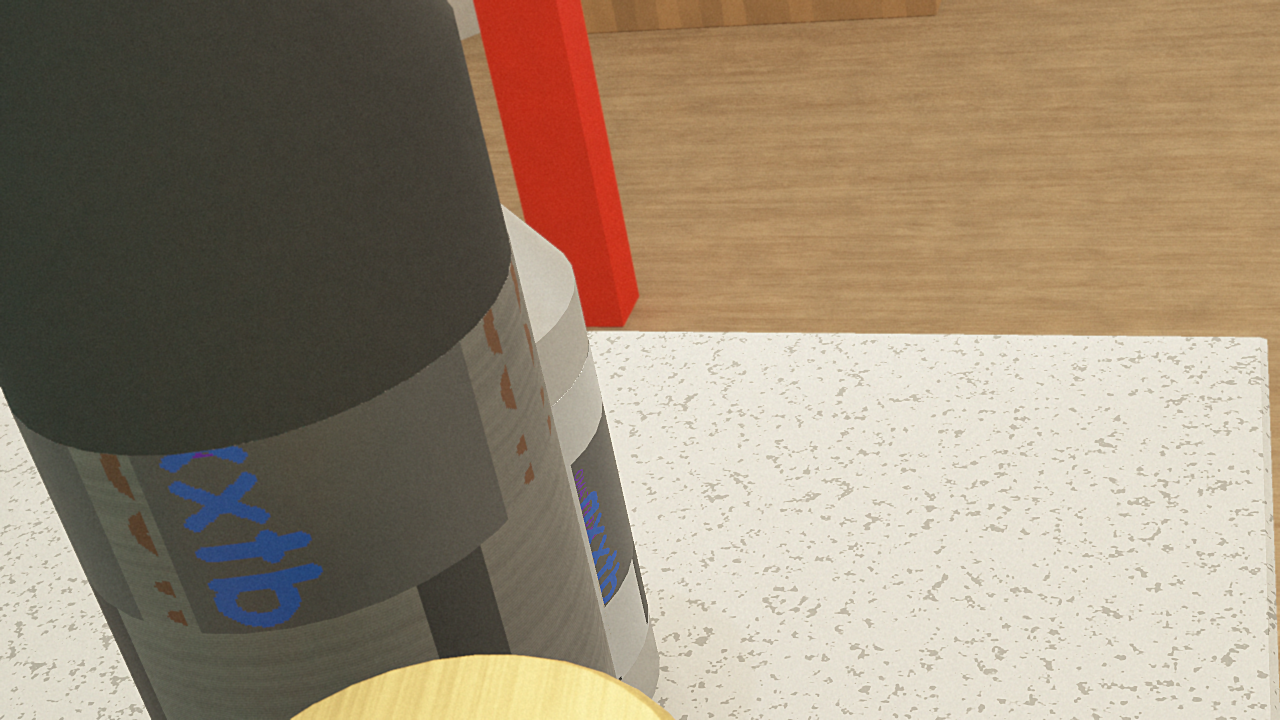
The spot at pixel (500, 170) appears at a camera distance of 2.6m.
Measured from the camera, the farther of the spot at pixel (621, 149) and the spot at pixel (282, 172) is the spot at pixel (621, 149).
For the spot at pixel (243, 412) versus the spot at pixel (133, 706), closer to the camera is the spot at pixel (243, 412).
